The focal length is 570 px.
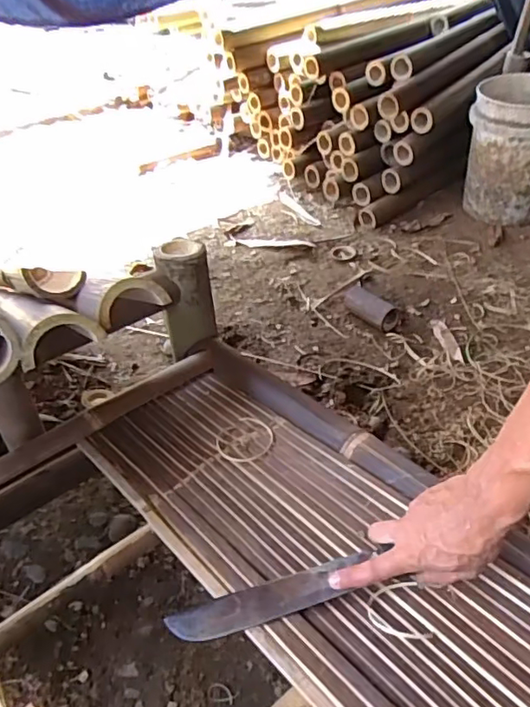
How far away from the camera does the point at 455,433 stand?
3.801ft

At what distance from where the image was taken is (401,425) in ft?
3.949

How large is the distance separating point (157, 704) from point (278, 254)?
134.1 cm

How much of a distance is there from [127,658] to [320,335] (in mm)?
886

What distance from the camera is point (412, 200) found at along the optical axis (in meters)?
1.952

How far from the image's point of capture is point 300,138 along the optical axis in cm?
205.9

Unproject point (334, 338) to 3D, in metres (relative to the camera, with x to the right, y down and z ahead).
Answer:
(0.178, -0.036, 1.463)

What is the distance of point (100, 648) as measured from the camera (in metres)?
0.860

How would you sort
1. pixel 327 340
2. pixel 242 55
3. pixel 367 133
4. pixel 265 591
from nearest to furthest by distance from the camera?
pixel 265 591
pixel 327 340
pixel 367 133
pixel 242 55

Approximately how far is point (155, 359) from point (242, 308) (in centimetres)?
30.1

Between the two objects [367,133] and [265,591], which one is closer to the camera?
[265,591]

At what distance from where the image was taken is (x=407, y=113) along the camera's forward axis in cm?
176.0

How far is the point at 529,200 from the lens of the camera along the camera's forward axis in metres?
1.800

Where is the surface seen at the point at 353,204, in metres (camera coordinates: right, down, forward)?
(0.304, -0.506, 1.997)

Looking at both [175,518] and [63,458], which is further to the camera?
[63,458]

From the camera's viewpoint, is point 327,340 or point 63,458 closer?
point 63,458

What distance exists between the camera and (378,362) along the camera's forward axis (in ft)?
4.515

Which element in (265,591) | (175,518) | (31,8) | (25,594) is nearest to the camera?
(265,591)

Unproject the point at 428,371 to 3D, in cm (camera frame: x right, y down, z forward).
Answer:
(38.0, 4.4, 132.8)

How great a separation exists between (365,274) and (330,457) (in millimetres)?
1079

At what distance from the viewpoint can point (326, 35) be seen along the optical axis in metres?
2.051

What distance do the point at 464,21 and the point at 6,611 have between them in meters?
2.215

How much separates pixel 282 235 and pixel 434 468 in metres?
1.094
